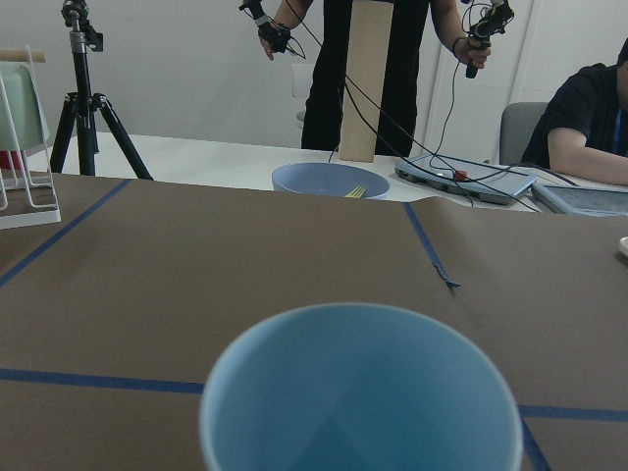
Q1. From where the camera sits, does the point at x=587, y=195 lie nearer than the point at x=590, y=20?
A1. yep

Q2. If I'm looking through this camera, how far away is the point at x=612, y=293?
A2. 0.462 m

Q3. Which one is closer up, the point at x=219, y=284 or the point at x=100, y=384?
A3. the point at x=100, y=384

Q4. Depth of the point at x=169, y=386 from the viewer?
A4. 0.298 m

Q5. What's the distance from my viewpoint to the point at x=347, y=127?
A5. 1.195 m

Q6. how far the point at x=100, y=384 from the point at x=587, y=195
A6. 1.058 m

